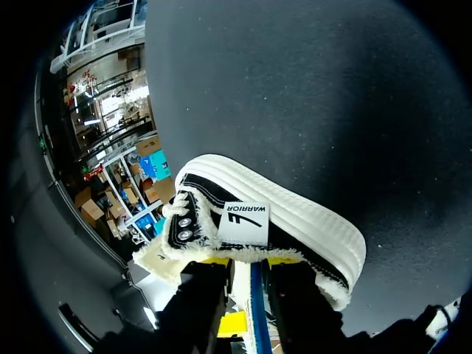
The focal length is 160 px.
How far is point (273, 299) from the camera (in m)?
0.062
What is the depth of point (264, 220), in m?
0.105
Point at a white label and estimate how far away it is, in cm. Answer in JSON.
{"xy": [243, 223], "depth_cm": 10.6}
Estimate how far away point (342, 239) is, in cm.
8.0
